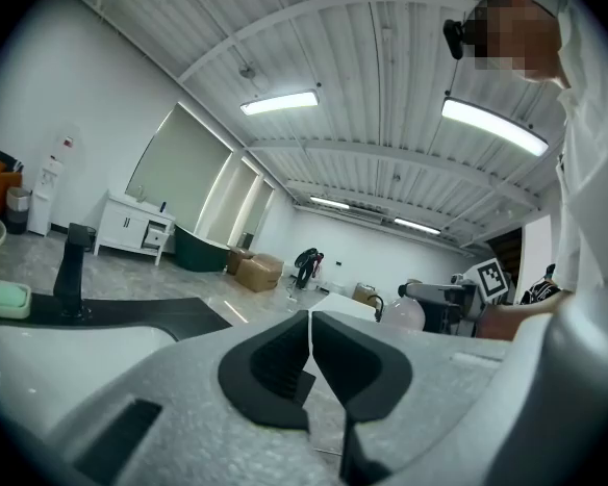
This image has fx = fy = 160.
Operator: Which is the more distant of pixel <387, 287> and pixel <452, 200>?
Robot: pixel <387, 287>
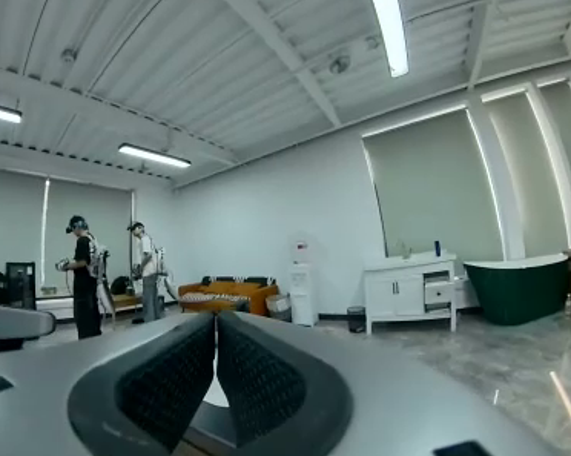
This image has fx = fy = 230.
Operator: Which is the more distant of pixel <355, 330> and pixel <75, 263>?
Robot: pixel <355, 330>
